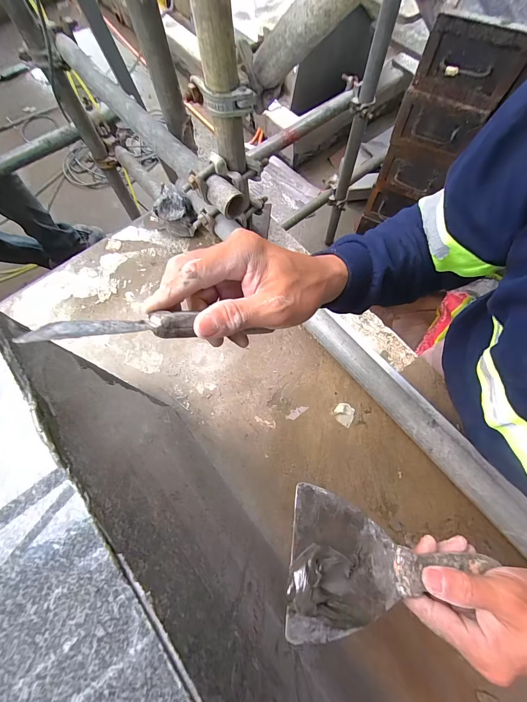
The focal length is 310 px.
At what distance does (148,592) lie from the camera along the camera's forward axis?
0.507ft

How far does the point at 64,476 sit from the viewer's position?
0.166m

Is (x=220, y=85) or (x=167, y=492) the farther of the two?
(x=220, y=85)

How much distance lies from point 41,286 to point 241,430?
0.564 metres

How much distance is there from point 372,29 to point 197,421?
203.0 centimetres

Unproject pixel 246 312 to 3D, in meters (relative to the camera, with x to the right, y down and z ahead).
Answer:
(-0.012, -0.026, 0.210)

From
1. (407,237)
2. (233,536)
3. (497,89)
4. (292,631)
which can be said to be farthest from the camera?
(497,89)

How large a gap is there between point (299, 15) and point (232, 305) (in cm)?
37.9

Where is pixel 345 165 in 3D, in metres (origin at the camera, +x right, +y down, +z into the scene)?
(0.328, -0.741, 1.219)

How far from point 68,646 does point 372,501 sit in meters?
0.493

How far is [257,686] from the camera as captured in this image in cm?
18.5

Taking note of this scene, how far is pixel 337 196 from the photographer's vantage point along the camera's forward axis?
135.9 cm

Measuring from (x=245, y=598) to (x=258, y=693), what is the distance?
85 millimetres

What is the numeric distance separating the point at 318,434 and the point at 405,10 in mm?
1647

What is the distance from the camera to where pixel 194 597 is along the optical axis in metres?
0.191

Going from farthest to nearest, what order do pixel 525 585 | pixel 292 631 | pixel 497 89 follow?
pixel 497 89, pixel 525 585, pixel 292 631

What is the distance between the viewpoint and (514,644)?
0.212 meters

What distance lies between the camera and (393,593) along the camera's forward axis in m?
0.234

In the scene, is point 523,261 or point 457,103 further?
point 457,103

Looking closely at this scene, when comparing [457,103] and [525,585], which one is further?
[457,103]

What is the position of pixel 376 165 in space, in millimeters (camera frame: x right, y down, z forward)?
(556, -916, 1510)

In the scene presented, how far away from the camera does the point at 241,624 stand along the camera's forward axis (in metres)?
0.224

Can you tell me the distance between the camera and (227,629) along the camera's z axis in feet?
0.658
